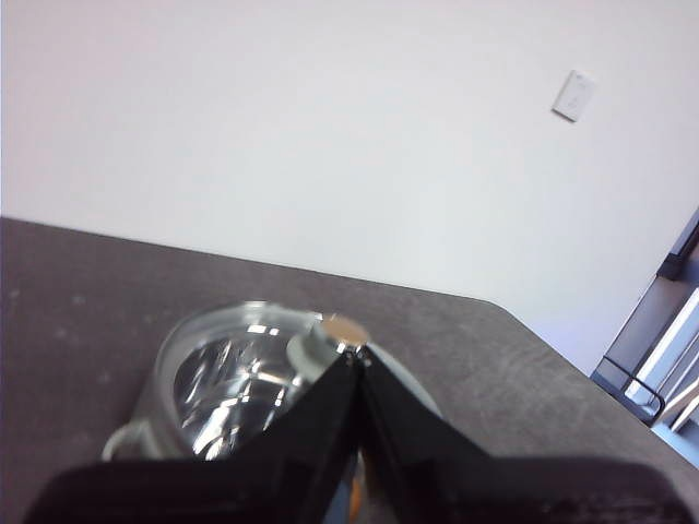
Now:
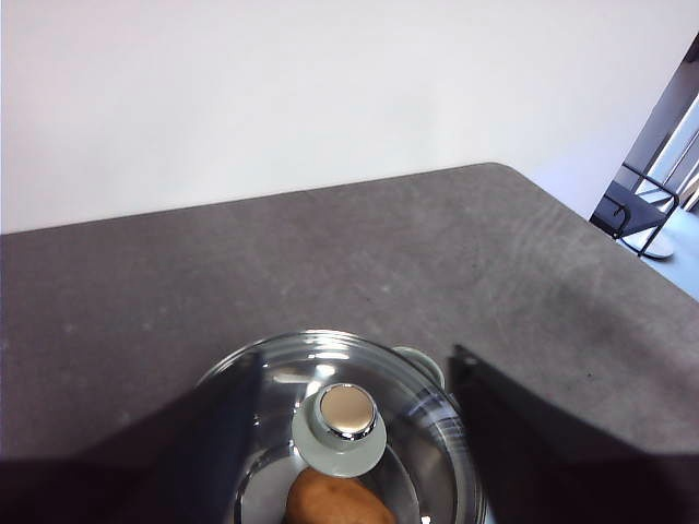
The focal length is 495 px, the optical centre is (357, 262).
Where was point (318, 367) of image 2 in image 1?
hidden
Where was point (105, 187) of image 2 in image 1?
[147, 210]
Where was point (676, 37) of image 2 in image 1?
[659, 236]
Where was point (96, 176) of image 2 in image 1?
[144, 198]
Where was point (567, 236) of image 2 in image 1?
[554, 371]
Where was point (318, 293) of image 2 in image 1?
hidden
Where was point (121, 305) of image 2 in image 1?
[130, 298]
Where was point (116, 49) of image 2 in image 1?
[201, 99]
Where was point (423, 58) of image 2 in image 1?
[440, 185]
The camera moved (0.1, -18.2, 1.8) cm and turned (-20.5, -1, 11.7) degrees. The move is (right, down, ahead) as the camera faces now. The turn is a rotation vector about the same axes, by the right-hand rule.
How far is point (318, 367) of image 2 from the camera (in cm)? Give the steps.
Same point in image 1: hidden, so can't triangulate
Depth by eye ~ 46.7 cm
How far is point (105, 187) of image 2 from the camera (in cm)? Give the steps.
Same point in image 1: (147, 210)
Lens distortion: small
With the camera's turn undone = (147, 210) rotated by (20.5, 1, -11.7) degrees = (113, 67)
Parallax in y = 67 - 187 = -120 px
Pixels from centre = 67 - 262 = -195 px
Depth = (focal length * move down - pixels from centre * move ahead) / parallax = (495 * (-18.2) - (-195) * 1.8) / (-120) = (-9009 - (-351)) / (-120) = -8658 / (-120) = 72.2 cm
